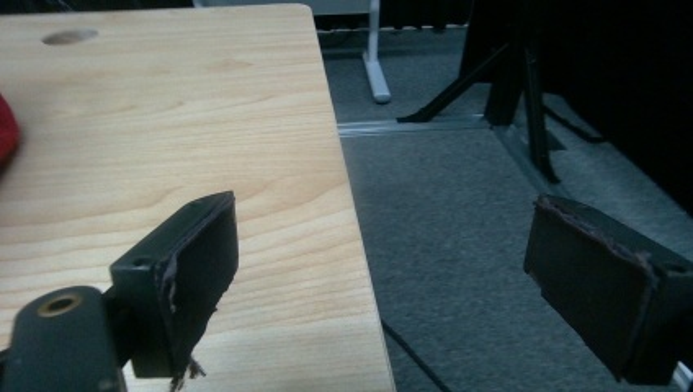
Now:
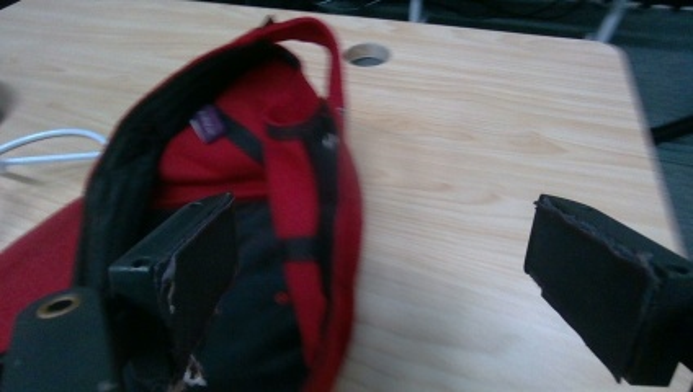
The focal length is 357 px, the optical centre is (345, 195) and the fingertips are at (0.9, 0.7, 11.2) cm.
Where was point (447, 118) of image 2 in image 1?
[145, 64]
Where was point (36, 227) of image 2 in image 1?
out of view
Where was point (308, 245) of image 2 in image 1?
out of view
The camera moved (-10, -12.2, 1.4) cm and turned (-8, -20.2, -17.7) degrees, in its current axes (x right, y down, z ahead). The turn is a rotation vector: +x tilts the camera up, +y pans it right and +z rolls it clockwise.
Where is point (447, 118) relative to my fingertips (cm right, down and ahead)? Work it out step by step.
In image 1: (145, 64)
Lens distortion: small
Without the rotation = (145, 64) rotated by (8, 20.2, 17.7) degrees = (331, -14)
Parallax in y = -14 - 118 = -132 px
Pixels from centre = -14 - 195 = -209 px
Depth = (focal length * move down - pixels from centre * move ahead) / parallax = (357 * (-12.2) - (-209) * 1.4) / (-132) = (-4355.4 - (-292.6)) / (-132) = -4062.8 / (-132) = 30.8 cm
Right of the camera = (x - centre x) * depth / focal length = (447 - 345) * 30.8 / 357 = 8.8 cm
Down from the camera = (y - centre y) * depth / focal length = (118 - 195) * 30.8 / 357 = -6.6 cm
Offset = (right, down, depth) - fingertips = (8.8, -6.6, 30.8) - (0.9, 0.7, 11.2) = (7.9, -7.3, 19.6) cm
Between the fingers? no
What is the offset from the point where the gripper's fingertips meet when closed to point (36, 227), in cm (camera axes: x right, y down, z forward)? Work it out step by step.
In image 1: out of view, so can't triangulate
Depth by eye ≈ 24.2 cm
Right of the camera ≈ -21.2 cm
Down from the camera ≈ 2.2 cm
Offset = (right, down, depth) - fingertips = (-21.2, 2.2, 24.2) - (0.9, 0.7, 11.2) = (-22.1, 1.5, 13.0) cm
Between the fingers? no
